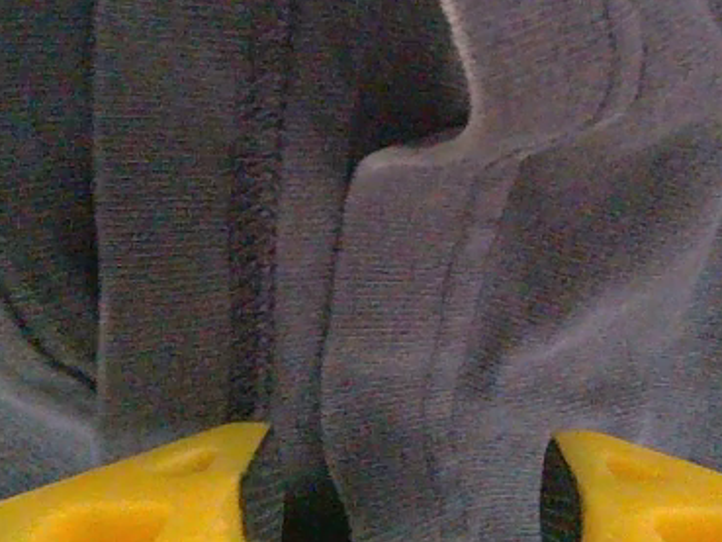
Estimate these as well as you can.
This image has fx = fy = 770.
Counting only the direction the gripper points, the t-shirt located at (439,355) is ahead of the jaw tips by 2 centimetres.
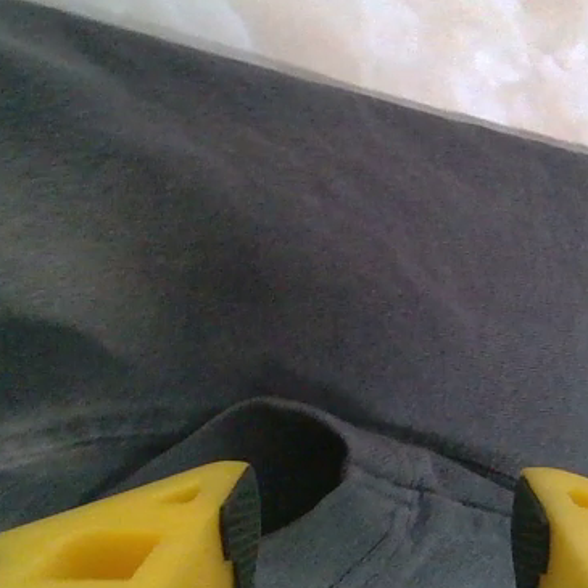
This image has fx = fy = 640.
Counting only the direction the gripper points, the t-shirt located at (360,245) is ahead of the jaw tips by 8 centimetres.
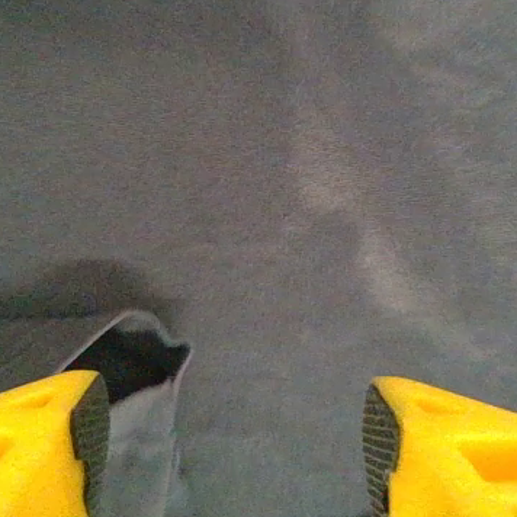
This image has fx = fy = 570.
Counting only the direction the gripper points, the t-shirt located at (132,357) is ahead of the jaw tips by 7 centimetres.
